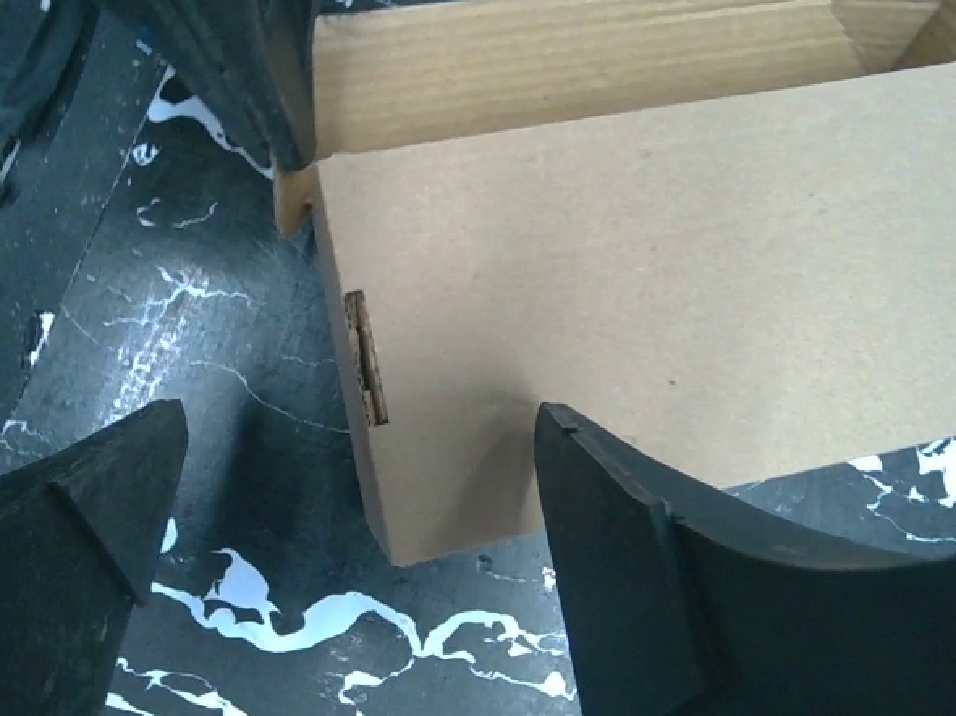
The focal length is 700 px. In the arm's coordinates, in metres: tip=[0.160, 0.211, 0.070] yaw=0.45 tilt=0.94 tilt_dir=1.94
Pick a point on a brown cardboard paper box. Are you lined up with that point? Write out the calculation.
Brown cardboard paper box: pixel (688, 207)
Spot straight below the gripper: (351, 415)
Offset right in the image ≈ 0.079 m
Offset up in the image ≈ 0.048 m
Image right, in the arm's axes = (cos(yaw), sin(yaw)) = (cos(0.45), sin(0.45)) = (0.900, 0.435)
Image up, in the arm's axes = (-sin(yaw), cos(yaw)) = (-0.435, 0.900)
Move = offset right × image right + offset up × image up = 0.079 × (0.900, 0.435) + 0.048 × (-0.435, 0.900) = (0.050, 0.078) m
Target = tip + move = (0.160, 0.211) + (0.050, 0.078) = (0.210, 0.289) m
Distance to move = √(0.050² + 0.078²) = 0.093 m
Lined up (within 0.02 m)? 0.093 ≥ 0.02, so no
